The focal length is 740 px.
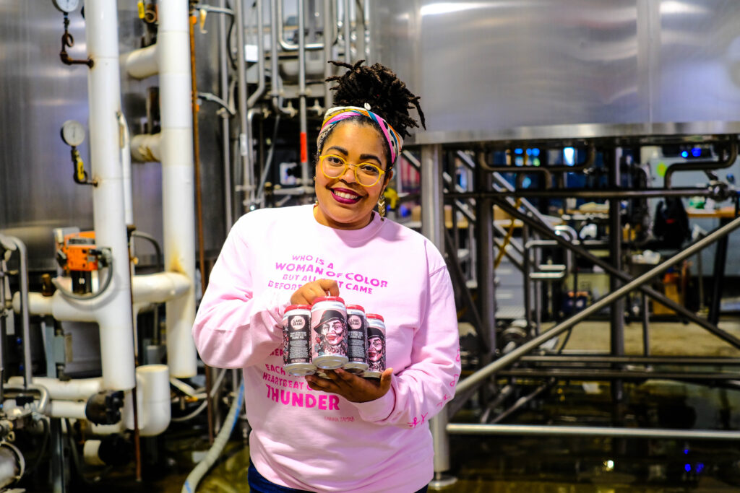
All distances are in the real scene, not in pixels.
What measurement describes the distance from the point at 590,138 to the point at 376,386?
85.6 inches

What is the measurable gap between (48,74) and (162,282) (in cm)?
108

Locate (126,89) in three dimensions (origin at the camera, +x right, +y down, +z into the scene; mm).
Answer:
(-1197, -776, 3627)

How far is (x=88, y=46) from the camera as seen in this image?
3.03 meters

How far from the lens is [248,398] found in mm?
1580

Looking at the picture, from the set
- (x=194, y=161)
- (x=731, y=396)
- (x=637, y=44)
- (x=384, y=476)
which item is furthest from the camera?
(x=731, y=396)

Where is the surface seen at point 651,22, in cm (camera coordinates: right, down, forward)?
(114, -91, 298)

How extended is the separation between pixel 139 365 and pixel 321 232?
8.71 feet

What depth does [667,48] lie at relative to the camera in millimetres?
2988

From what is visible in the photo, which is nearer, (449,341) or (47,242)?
(449,341)

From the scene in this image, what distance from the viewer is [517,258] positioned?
9039 mm

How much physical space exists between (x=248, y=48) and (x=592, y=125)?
7.98 ft

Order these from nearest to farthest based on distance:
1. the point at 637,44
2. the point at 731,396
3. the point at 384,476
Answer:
the point at 384,476
the point at 637,44
the point at 731,396

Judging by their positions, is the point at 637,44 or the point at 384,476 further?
the point at 637,44

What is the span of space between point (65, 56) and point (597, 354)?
353 cm

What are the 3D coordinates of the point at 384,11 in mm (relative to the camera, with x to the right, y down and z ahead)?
(66, -1039, 3258)

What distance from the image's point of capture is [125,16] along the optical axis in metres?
3.69

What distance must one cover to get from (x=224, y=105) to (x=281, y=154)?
2.83 metres

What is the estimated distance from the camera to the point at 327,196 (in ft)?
5.01

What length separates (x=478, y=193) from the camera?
393cm

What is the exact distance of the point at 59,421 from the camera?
315 centimetres

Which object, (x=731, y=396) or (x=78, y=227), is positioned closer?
(x=78, y=227)

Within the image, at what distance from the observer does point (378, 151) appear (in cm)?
156
